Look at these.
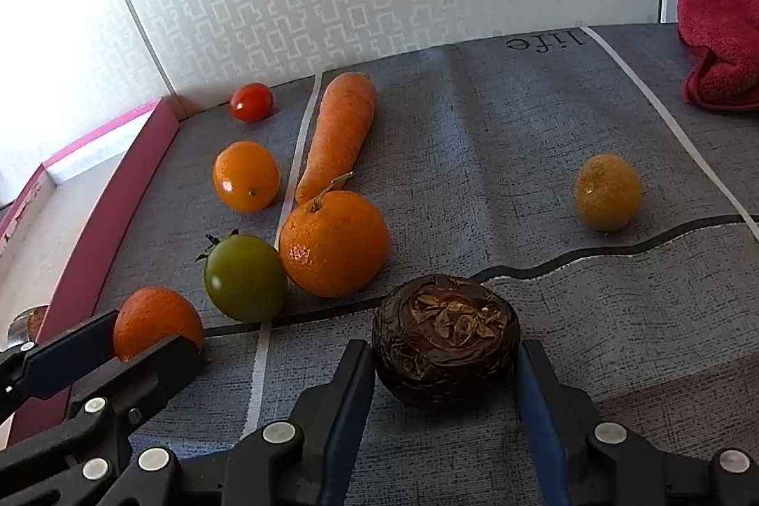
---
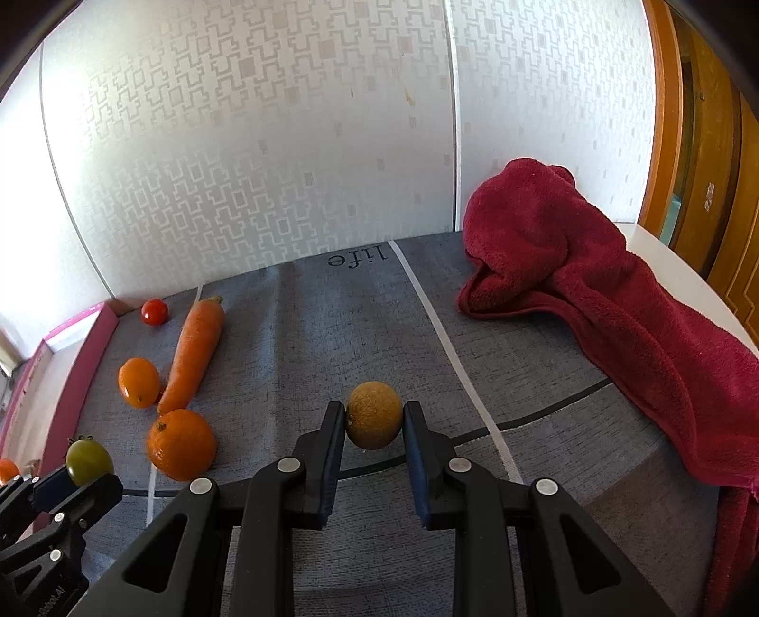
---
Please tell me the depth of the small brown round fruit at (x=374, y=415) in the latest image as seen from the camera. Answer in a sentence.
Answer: The depth is 4.3 inches.
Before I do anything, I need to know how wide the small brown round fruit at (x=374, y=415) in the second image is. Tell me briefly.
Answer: 0.9 inches or so.
